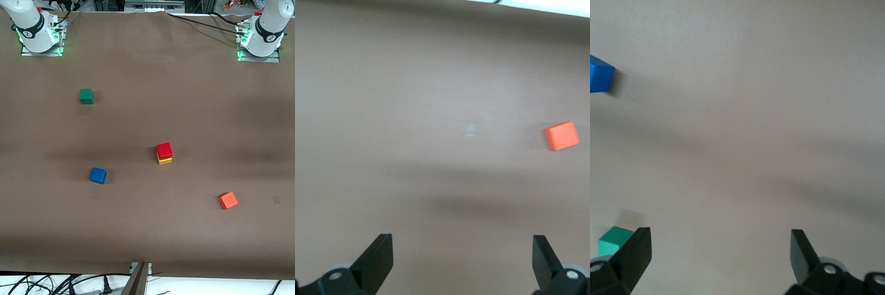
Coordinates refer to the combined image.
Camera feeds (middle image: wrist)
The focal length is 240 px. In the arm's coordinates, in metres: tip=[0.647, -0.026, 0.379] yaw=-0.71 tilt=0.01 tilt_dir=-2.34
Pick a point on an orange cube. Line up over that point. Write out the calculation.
Orange cube: pixel (562, 136)
Spot straight below the gripper: (473, 161)
Error right in the picture ~ 0.188 m
Error up in the picture ~ 0.055 m
Picture right, in the arm's axes = (cos(yaw), sin(yaw)) = (cos(-0.71), sin(-0.71)) = (0.758, -0.652)
Picture up, in the arm's axes = (-sin(yaw), cos(yaw)) = (0.652, 0.758)
Move = error right * picture right + error up * picture up = 0.188 * (0.758, -0.652) + 0.055 * (0.652, 0.758) = (0.178, -0.081) m
Target = tip + move = (0.647, -0.026) + (0.178, -0.081) = (0.825, -0.107) m
Distance to move = sqrt(0.178**2 + (-0.081)**2) = 0.196 m
Already lined up (within 0.02 m)? 0.196 >= 0.02, so no
